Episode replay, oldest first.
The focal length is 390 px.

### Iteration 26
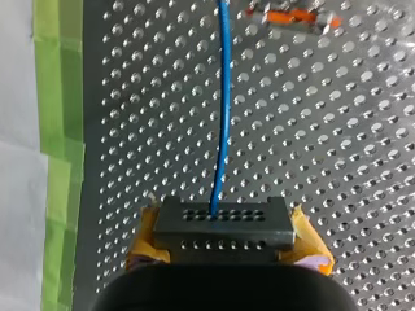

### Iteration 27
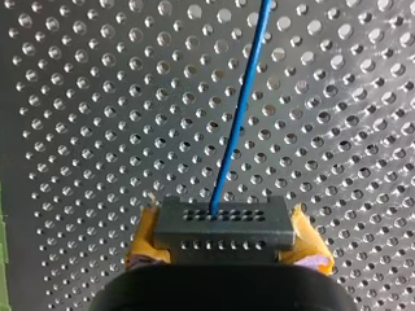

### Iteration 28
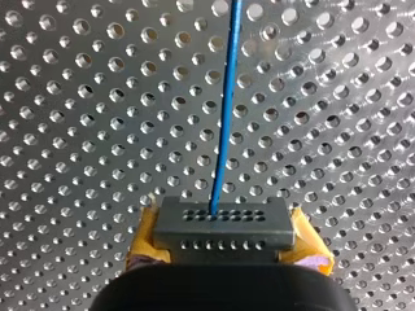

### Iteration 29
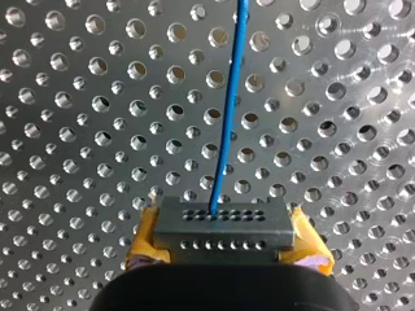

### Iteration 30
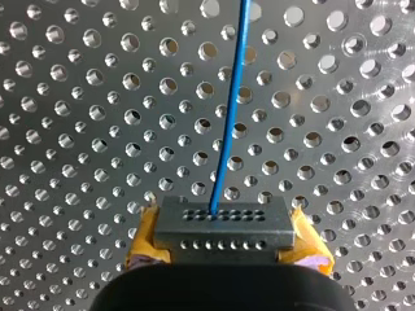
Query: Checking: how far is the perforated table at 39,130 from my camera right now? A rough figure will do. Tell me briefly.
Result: Approximately 23 cm.
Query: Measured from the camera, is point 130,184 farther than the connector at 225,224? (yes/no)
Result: Yes
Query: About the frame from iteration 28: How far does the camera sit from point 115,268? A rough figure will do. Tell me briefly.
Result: Depth: 33 cm.
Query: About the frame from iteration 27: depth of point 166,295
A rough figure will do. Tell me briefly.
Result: Around 8 cm.
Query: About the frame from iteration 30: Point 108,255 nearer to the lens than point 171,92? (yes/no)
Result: No
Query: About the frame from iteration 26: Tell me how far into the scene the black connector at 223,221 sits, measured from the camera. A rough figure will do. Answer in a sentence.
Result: Its depth is about 12 cm.
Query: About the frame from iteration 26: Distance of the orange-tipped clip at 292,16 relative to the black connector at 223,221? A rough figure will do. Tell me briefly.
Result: Around 24 cm, point to point.
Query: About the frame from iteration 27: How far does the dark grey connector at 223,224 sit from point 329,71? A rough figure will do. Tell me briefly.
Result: approx 19 cm
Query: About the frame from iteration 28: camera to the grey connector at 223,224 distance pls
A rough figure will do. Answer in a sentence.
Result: The depth is 12 cm.
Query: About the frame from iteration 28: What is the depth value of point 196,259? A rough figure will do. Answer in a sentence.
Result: That's 12 cm.
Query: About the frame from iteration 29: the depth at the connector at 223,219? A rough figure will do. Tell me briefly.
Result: 12 cm, roughly.
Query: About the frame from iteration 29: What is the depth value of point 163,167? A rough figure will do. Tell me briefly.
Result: 22 cm from the camera.
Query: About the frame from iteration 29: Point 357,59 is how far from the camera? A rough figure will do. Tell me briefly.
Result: Estimated at 19 cm.
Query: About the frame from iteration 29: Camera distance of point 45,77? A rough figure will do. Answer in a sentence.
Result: The depth is 21 cm.
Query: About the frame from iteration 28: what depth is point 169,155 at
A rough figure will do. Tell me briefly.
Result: Somewhere near 27 cm.
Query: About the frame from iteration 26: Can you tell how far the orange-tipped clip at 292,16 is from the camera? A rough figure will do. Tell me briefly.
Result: 32 cm, roughly.
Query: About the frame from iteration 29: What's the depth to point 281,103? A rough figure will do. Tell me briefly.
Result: 20 cm.
